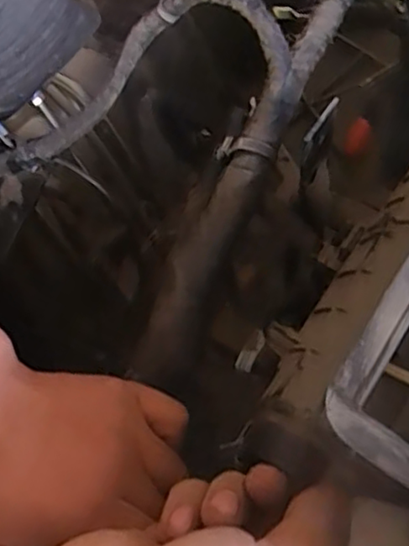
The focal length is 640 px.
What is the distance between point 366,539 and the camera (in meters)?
0.234

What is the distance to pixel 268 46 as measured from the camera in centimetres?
36.6

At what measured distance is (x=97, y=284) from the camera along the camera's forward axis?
2.117ft

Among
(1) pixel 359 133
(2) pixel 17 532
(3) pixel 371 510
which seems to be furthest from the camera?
(1) pixel 359 133

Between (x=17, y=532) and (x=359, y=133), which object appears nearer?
(x=17, y=532)

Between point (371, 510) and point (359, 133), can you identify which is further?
point (359, 133)

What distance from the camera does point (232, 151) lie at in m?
0.376

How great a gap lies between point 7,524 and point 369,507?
154mm

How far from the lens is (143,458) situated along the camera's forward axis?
1.077 feet

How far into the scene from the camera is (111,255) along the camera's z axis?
646 millimetres

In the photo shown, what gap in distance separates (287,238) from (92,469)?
177 mm

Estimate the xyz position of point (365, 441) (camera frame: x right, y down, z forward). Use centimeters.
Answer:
(5.6, 5.7, 23.3)

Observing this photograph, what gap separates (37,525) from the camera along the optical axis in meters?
0.293

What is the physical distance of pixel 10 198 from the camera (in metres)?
0.521

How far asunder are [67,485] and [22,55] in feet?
1.137

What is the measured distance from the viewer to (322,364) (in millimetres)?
301

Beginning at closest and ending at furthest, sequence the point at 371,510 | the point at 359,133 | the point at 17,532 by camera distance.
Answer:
the point at 371,510, the point at 17,532, the point at 359,133

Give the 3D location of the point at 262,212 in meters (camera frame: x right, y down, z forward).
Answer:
(0.036, -0.039, 0.400)

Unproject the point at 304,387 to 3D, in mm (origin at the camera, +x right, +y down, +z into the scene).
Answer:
(45, 50, 298)

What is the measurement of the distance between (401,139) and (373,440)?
686 mm

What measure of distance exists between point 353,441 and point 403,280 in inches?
2.60

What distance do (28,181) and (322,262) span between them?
0.262 metres
